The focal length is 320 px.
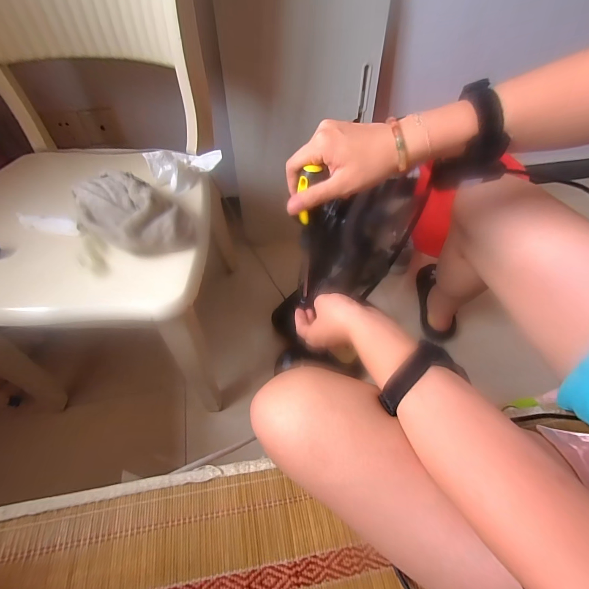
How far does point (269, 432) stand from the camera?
0.923 ft

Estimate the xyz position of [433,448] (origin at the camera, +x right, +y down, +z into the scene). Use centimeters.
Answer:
(10.5, 11.7, 24.3)

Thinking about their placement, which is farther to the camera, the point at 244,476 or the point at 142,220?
the point at 142,220

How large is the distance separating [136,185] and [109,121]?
0.533 m

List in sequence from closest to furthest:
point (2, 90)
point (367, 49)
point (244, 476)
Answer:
point (244, 476) → point (2, 90) → point (367, 49)

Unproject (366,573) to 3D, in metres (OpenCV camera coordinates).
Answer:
(0.073, 0.283, 0.326)

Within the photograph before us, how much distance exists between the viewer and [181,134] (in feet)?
2.999

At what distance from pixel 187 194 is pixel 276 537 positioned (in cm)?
50.3

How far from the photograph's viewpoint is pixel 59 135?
82.4 cm

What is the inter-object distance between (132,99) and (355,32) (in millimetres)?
563

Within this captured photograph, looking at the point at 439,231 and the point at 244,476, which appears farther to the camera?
the point at 439,231

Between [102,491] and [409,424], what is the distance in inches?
13.38

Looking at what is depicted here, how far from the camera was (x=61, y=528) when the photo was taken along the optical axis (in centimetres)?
33.6

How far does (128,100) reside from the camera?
80.5cm

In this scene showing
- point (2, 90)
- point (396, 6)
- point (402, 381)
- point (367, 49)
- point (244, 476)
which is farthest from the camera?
point (367, 49)

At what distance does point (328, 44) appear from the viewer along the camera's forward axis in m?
0.762

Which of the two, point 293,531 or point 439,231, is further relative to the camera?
point 439,231

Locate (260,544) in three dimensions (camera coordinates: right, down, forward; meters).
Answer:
(-0.036, 0.262, 0.337)

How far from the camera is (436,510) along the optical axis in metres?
0.242

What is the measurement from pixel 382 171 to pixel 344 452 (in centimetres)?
26.1

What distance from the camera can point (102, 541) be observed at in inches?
13.09

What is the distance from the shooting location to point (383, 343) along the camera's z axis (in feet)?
1.041

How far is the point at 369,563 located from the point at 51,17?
90.6 cm
